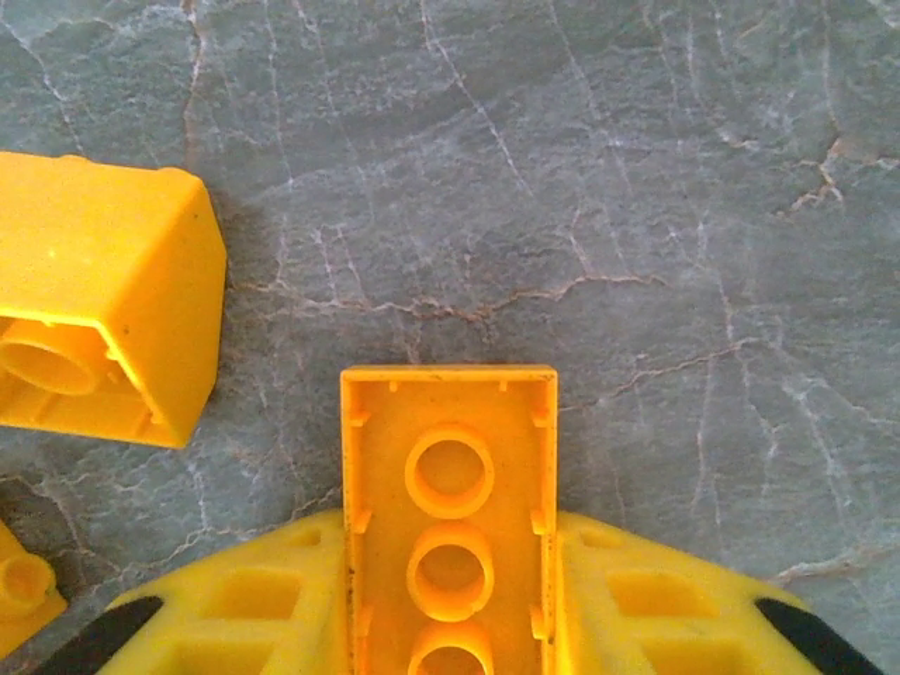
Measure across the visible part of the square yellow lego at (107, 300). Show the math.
Physical span ≈ 4.1 cm
Edge pixels: (98, 437), (116, 167)
Span in pixels = √((116 − 98)² + (437 − 167)²) = 271 px
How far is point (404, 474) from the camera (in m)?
0.086
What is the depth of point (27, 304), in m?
0.063
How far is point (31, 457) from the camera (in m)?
0.095
